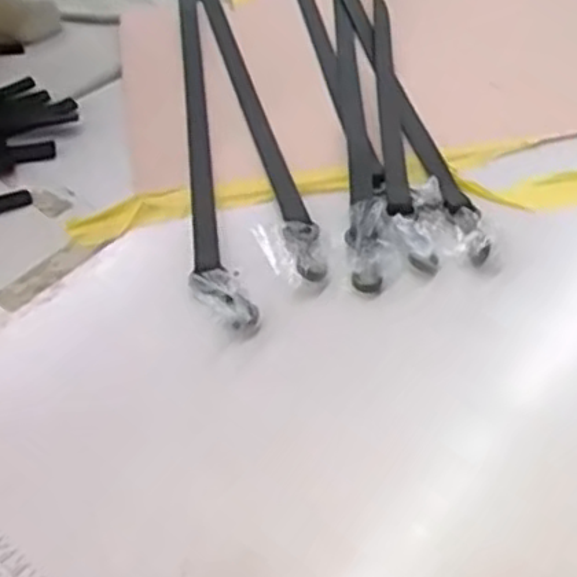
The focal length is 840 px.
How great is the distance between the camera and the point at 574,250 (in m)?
0.520

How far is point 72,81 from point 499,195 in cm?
34.0

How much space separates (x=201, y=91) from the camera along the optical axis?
65.8 cm

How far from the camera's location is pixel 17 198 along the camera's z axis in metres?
0.580

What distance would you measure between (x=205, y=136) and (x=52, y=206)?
4.67 inches

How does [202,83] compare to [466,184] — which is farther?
[202,83]

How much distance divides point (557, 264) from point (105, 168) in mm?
314

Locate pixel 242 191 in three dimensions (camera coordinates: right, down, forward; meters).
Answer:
(-0.030, -0.065, 0.569)

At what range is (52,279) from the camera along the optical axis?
530 mm

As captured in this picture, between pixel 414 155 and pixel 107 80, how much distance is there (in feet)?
0.836

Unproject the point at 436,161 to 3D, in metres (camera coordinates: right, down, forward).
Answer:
(0.103, -0.088, 0.581)

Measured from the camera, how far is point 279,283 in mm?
504

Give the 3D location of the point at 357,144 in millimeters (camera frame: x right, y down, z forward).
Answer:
(49, -101, 591)

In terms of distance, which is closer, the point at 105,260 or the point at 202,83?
the point at 105,260

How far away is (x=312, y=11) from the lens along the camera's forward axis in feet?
2.428

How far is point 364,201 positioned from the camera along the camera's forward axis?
544mm

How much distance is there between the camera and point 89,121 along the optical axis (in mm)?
643

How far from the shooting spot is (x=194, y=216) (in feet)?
1.814

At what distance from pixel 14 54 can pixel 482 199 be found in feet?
1.258

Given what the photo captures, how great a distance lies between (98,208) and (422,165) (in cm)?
22.1
